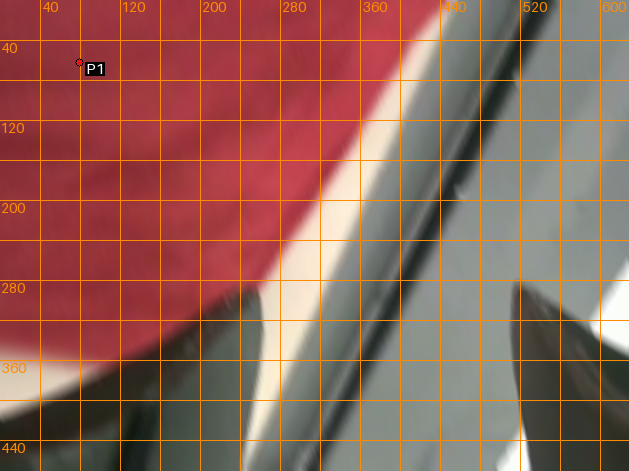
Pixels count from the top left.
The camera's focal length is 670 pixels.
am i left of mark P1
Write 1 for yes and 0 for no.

0

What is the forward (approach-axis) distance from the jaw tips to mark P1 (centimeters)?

8.3 cm

